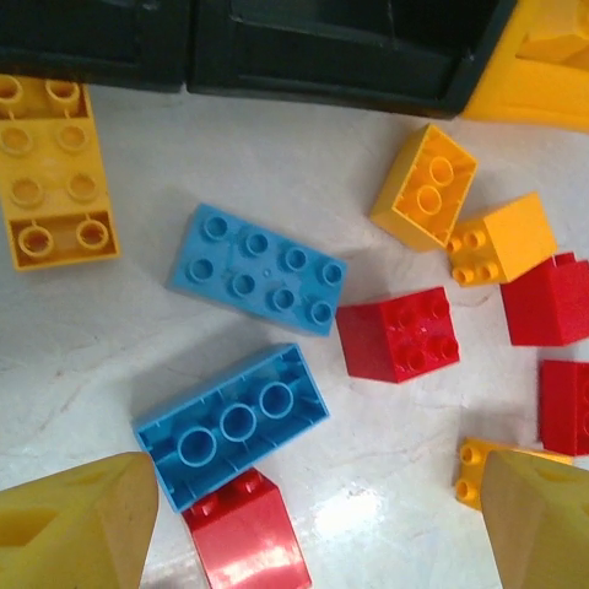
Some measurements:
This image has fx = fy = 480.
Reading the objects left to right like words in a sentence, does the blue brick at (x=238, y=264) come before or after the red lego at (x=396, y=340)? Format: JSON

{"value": "before"}

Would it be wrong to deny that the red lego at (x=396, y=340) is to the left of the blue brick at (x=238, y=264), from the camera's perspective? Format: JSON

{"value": "no"}

